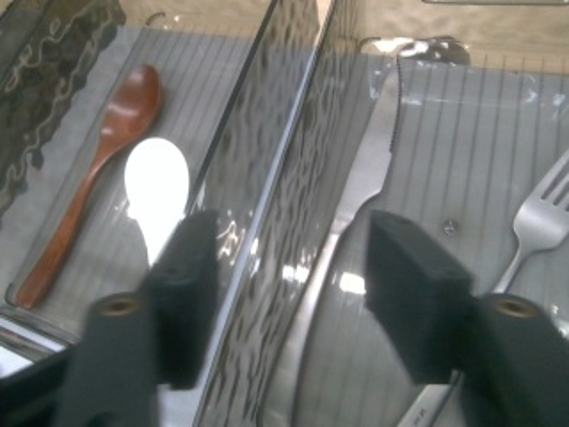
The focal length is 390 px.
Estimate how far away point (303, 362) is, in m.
0.199
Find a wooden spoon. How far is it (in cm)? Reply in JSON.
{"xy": [134, 109], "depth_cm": 26.3}
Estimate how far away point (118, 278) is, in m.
0.243
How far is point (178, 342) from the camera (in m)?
0.075
